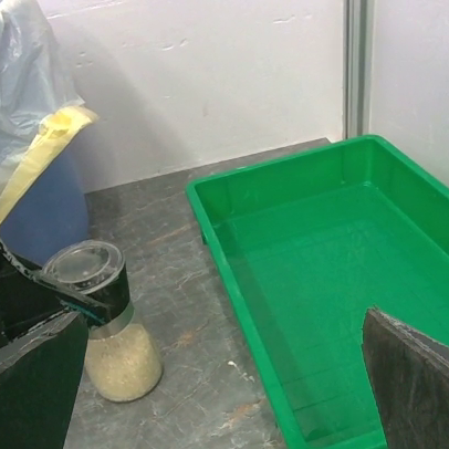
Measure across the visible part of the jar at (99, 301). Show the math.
Actual size ≈ 14.0 cm
Endpoints: (75, 244), (139, 397)
Apparent size = sqrt((139 - 75)^2 + (397 - 244)^2) = 166 px
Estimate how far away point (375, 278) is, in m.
0.480
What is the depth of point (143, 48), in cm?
61.2
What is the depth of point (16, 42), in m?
0.385
